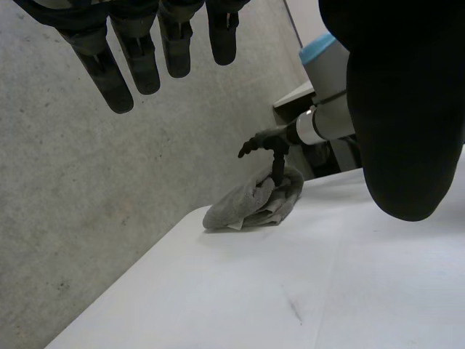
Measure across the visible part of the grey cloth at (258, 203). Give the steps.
Physical size ≈ 22.9 cm
Opposite edges: (220, 227), (302, 177)
Size in the image = √((302 − 220)² + (227 − 177)²) = 96 px
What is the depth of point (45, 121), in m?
0.655
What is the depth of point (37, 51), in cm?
67.6
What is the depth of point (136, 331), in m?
0.457
